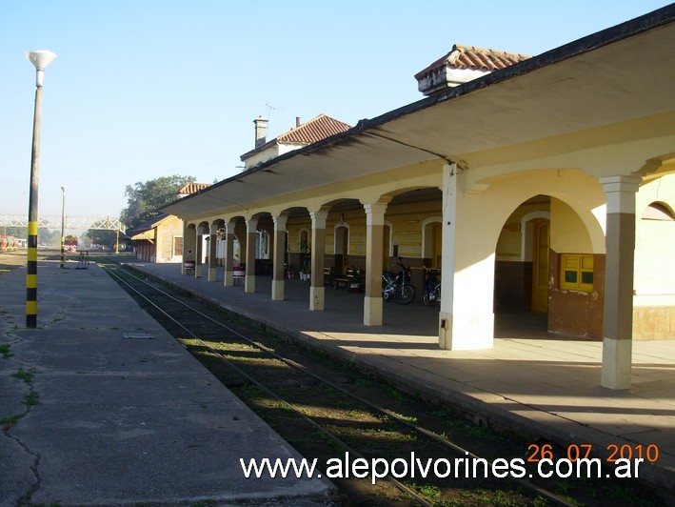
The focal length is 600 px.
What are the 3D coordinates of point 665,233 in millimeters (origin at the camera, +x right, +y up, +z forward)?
(6119, 365, 11200)

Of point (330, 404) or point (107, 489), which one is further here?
point (330, 404)

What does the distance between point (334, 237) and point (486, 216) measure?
1489 cm

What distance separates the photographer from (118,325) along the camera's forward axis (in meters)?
12.9

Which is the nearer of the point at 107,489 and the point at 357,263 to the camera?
the point at 107,489

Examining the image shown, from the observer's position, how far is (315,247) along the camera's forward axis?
52.7 ft

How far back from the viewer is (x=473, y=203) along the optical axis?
390 inches

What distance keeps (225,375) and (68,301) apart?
10.7 metres

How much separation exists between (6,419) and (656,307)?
415 inches

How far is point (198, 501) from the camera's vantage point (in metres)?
4.07

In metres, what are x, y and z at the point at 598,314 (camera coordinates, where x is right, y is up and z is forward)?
(4.81, -1.13, 11.05)

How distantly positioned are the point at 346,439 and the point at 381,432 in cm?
47

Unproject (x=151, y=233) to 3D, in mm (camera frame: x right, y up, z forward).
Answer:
(-16460, 1732, 53112)

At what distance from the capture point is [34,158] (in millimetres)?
11823

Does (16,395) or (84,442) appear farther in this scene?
(16,395)

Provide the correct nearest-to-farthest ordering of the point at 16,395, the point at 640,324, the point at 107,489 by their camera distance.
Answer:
the point at 107,489 < the point at 16,395 < the point at 640,324

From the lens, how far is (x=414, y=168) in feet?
36.3

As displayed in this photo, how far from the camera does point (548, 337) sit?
11339mm

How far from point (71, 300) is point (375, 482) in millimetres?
15508

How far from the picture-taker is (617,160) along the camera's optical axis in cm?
697

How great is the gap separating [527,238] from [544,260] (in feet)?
2.15

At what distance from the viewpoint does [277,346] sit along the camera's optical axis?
39.2 ft

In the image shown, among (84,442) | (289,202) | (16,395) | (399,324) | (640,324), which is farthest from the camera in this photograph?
(289,202)
